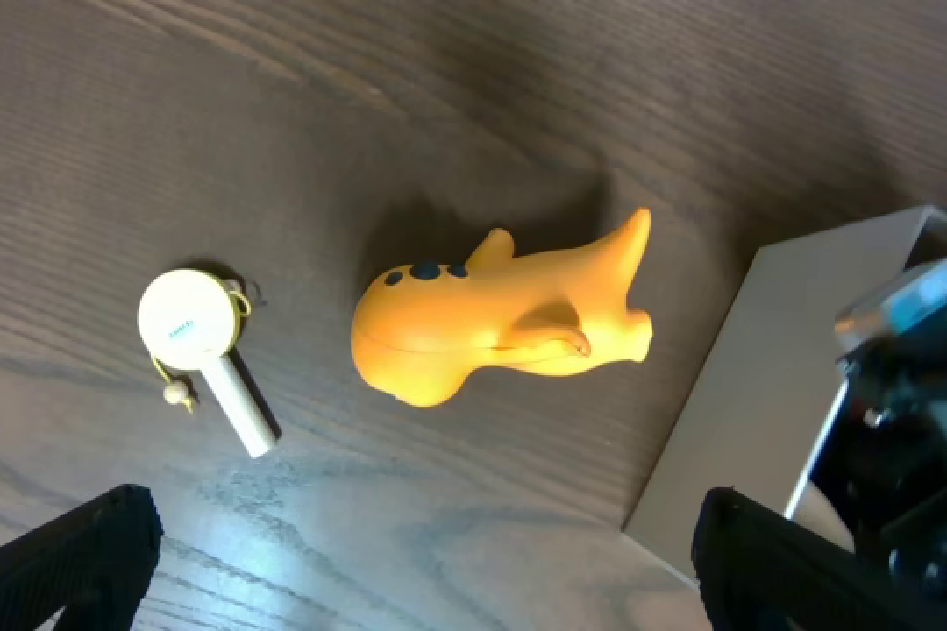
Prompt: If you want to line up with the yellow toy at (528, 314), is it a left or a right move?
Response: For the yellow toy at (528, 314), it's right.

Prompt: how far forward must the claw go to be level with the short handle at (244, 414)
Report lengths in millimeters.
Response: Around 164 millimeters to go.

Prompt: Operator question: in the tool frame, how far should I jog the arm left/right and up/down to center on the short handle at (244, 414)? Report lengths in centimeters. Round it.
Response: To line the gripper up with the short handle at (244, 414) in its own frame, it should move 9 centimeters left and 10 centimeters down.

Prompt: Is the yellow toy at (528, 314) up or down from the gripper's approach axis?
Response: In the gripper frame, the vertical direction toward the yellow toy at (528, 314) is down.

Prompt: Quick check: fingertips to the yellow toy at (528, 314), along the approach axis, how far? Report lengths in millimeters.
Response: The yellow toy at (528, 314) is 153 millimeters ahead.

